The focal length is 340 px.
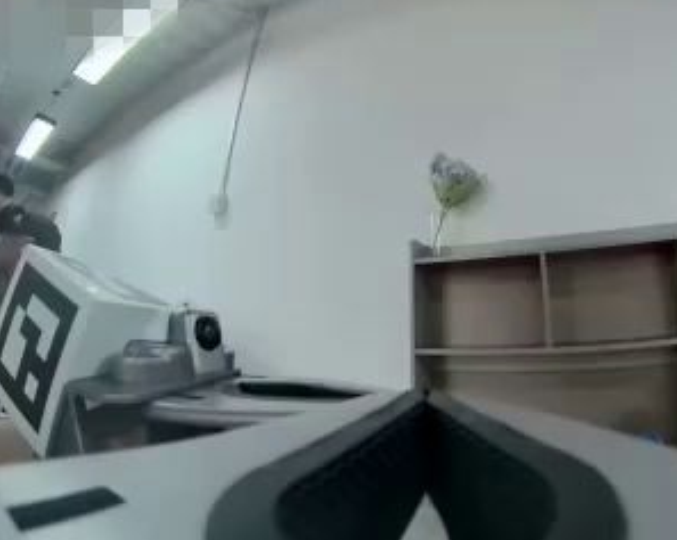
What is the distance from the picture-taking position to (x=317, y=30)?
1.40m

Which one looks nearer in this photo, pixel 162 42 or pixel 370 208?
pixel 370 208

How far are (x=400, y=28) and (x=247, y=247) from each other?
1035 millimetres

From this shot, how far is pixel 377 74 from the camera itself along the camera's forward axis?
114.6 centimetres

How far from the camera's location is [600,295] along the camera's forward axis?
25.64 inches

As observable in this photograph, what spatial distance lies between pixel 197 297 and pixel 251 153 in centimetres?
65.3

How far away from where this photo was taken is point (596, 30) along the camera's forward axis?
698 mm

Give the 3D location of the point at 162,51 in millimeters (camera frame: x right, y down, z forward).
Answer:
(-1280, -1423, 2081)

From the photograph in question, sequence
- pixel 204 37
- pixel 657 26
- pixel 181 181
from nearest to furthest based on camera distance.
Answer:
pixel 657 26 < pixel 181 181 < pixel 204 37

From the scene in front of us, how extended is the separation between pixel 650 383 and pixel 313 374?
936 mm

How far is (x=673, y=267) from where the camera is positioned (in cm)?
53.4

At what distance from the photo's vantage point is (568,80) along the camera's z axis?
0.74m

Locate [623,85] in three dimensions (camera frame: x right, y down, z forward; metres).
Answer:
(0.760, -0.508, 0.648)

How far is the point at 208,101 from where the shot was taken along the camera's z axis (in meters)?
1.80

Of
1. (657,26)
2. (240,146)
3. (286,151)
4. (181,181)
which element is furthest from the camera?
(181,181)

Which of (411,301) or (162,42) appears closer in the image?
(411,301)

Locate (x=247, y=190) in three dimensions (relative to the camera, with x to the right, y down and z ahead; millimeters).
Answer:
(-383, -321, 1435)

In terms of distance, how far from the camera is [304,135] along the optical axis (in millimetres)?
1297

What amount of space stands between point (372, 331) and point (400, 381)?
163 mm

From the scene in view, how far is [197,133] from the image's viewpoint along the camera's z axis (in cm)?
178.6

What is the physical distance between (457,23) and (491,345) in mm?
1086

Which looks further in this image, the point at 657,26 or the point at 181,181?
the point at 181,181

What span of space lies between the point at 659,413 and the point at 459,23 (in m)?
1.34
